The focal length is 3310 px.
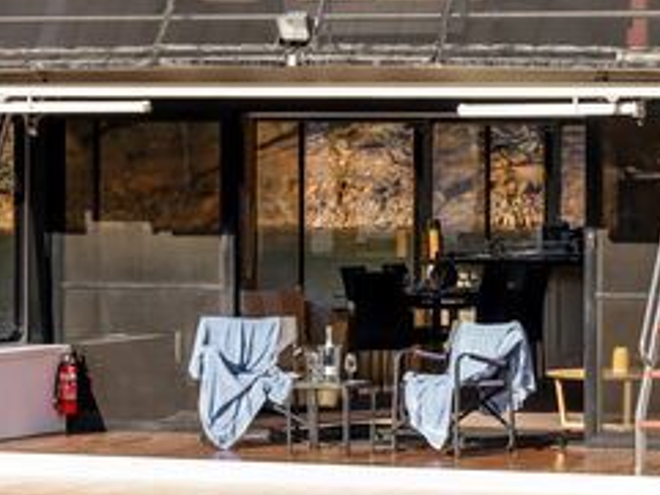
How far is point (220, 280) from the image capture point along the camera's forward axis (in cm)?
1885

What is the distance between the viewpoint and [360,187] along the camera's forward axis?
69.6 ft

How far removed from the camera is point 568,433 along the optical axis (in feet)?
62.7

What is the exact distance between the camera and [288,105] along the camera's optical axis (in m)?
18.9

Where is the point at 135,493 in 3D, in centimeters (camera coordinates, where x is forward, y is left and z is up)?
(1720, 100, -127)

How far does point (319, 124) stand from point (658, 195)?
8.56 ft

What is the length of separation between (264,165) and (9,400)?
2.06 m

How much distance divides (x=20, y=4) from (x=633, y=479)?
4.36m

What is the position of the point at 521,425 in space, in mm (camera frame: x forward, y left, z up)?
(19785, -1147, -1065)

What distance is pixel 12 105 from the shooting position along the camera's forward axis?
58.6 ft

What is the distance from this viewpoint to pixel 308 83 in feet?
56.2

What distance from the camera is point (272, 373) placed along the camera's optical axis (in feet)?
59.2

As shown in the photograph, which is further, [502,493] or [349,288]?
[349,288]

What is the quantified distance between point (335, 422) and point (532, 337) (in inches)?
57.7

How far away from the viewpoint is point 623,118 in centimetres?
1788

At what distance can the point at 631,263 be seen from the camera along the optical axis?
1782cm

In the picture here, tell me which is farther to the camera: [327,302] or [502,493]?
[327,302]

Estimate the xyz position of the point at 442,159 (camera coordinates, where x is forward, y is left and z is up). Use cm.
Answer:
(2146, -73, 57)

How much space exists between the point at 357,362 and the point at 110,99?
12.6ft

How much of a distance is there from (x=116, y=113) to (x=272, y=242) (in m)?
2.01

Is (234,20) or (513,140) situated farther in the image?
(513,140)
